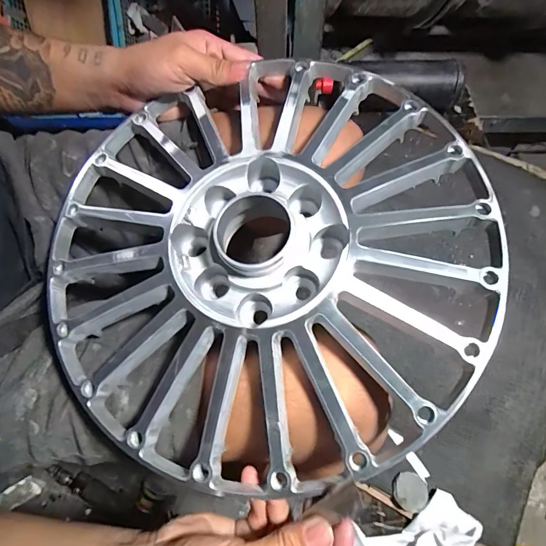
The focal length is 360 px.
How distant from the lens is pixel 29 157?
0.38m

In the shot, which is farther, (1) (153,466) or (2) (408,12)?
(2) (408,12)

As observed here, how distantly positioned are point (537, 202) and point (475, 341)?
539 mm

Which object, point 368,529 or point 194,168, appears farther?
point 368,529

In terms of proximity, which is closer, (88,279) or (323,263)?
(323,263)

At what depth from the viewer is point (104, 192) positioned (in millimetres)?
367

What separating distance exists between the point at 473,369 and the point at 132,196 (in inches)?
12.85

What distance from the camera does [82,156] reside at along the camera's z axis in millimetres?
371

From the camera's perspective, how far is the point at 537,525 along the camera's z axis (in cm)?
66.9

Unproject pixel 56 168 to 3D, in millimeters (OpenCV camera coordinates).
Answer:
(-228, -110, 379)

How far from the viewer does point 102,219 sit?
0.32 meters

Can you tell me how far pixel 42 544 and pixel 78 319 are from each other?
0.16 metres

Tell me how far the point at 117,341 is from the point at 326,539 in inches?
8.73

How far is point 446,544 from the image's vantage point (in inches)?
18.89

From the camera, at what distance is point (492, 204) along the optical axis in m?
0.27

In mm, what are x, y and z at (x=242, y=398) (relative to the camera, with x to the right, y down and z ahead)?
(-23, 95, 273)

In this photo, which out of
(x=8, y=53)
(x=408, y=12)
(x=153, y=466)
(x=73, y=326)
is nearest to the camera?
(x=153, y=466)

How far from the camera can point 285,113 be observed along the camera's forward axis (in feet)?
1.03

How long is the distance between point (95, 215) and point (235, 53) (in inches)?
7.94

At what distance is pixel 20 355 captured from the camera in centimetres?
32.4

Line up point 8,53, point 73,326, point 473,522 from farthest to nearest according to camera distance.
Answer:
point 473,522, point 8,53, point 73,326

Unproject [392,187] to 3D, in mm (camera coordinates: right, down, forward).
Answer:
(95, -68, 285)

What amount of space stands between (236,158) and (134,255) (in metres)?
0.12
